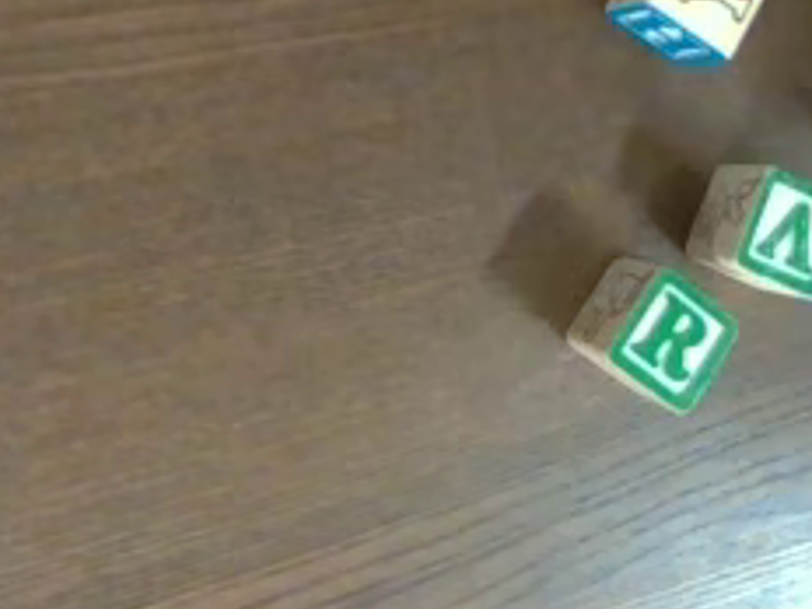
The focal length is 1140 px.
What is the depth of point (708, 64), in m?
0.325
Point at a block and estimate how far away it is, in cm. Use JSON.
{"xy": [656, 334], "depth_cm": 30.5}
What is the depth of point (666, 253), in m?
0.340
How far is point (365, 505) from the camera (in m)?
0.316
